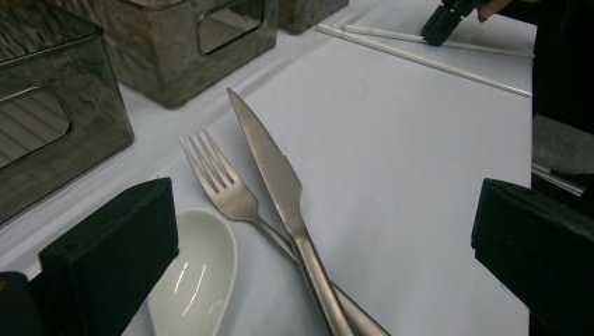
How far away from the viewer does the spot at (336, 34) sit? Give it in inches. It's roughly 14 inches from the lens.
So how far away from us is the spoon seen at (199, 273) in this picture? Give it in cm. I'd estimate 16 centimeters.
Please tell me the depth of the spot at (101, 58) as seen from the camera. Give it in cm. The camera is 16 centimeters from the spot at (101, 58).
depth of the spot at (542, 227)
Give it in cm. Somewhere near 6 centimeters.
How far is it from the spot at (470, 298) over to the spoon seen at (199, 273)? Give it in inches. I'd say 6 inches.
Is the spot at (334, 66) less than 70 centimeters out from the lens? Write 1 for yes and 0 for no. 1
